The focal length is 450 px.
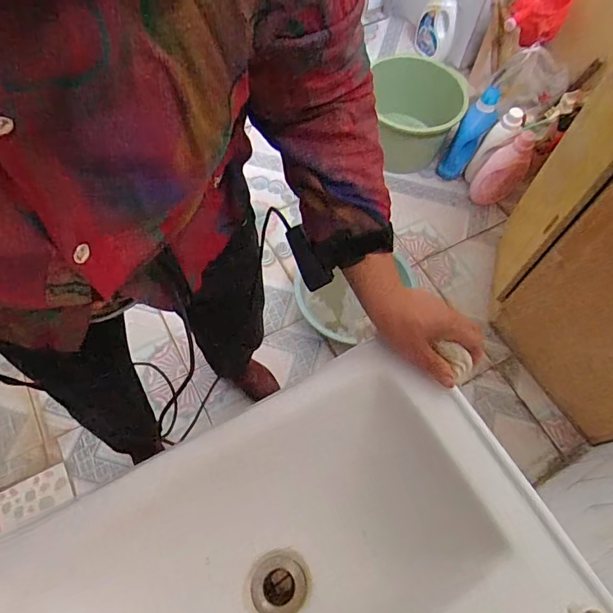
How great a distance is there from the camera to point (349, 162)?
39.8cm

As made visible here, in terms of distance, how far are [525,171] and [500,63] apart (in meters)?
0.528

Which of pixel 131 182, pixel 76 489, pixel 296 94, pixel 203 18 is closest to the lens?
pixel 203 18

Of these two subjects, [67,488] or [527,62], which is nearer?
[67,488]

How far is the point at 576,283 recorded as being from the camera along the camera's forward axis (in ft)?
3.768

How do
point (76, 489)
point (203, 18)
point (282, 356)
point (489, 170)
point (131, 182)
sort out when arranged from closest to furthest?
point (203, 18)
point (131, 182)
point (76, 489)
point (282, 356)
point (489, 170)

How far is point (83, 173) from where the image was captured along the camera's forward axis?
0.795ft

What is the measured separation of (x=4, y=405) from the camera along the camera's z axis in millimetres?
1191

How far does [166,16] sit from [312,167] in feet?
0.678

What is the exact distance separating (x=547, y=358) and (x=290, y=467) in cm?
102.2

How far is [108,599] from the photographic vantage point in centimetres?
43.3

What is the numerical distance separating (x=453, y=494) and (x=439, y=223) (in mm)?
1281

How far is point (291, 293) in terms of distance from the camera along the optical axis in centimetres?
139.0

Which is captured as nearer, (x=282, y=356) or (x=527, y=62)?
(x=282, y=356)

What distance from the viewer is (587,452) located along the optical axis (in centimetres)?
118.3

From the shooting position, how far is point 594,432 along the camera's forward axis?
3.872ft

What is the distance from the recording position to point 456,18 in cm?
185.2

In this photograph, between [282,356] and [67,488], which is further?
[282,356]

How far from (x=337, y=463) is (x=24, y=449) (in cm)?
100.6

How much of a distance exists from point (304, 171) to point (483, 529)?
0.372 metres

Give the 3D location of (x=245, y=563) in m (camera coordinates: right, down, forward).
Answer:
(-0.067, 0.280, 0.494)

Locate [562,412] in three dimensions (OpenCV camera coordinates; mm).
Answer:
(701, 291, 1243)

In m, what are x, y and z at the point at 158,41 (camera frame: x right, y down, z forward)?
(-0.070, -0.125, 0.213)
